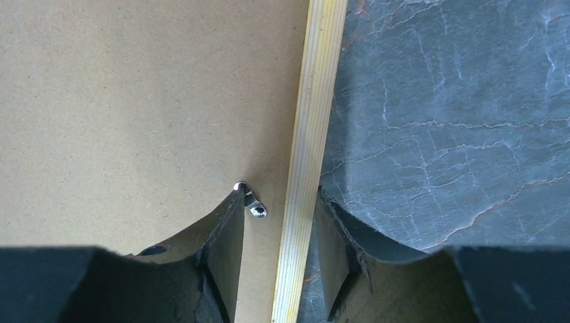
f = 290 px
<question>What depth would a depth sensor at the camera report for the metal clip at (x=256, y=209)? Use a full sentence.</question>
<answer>The depth of the metal clip at (x=256, y=209) is 16.3 centimeters.</answer>
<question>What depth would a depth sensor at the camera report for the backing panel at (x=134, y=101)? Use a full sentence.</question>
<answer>The depth of the backing panel at (x=134, y=101) is 14.6 centimeters.</answer>
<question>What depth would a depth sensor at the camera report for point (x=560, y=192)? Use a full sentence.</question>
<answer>The depth of point (x=560, y=192) is 15.8 centimeters.</answer>
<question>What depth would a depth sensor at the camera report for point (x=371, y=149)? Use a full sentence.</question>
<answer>The depth of point (x=371, y=149) is 15.3 centimeters.</answer>
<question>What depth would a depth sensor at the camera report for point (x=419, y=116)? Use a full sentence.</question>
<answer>The depth of point (x=419, y=116) is 14.6 centimeters.</answer>
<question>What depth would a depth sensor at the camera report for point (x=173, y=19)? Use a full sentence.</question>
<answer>The depth of point (x=173, y=19) is 13.3 centimeters.</answer>
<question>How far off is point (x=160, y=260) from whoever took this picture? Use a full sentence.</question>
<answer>From the lens, point (x=160, y=260) is about 6.1 centimeters away.</answer>
